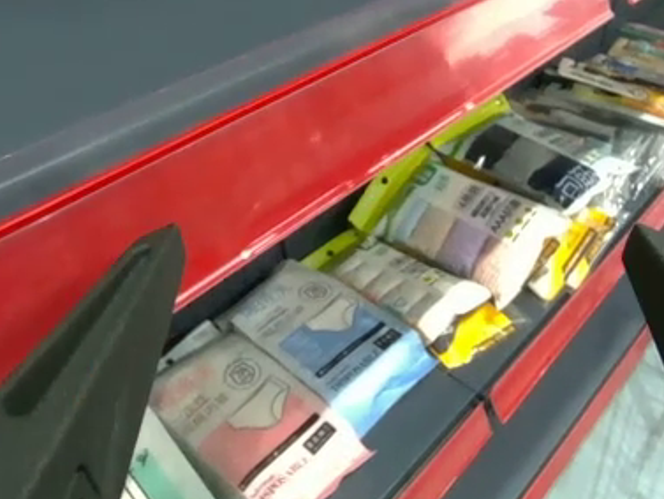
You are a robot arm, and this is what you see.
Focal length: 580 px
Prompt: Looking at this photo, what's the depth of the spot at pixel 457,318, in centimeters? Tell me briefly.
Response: In this image, the depth of the spot at pixel 457,318 is roughly 62.5 cm.

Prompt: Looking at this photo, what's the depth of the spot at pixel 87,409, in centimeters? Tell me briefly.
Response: In this image, the depth of the spot at pixel 87,409 is roughly 8.5 cm.

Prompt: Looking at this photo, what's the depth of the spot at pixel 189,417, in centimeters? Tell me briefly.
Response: In this image, the depth of the spot at pixel 189,417 is roughly 55.6 cm.

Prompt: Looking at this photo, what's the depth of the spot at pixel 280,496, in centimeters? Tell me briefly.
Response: In this image, the depth of the spot at pixel 280,496 is roughly 48.4 cm.

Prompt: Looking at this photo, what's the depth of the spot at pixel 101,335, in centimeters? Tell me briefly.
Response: In this image, the depth of the spot at pixel 101,335 is roughly 9.7 cm.

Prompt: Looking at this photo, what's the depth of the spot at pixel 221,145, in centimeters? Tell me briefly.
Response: In this image, the depth of the spot at pixel 221,145 is roughly 16.7 cm.

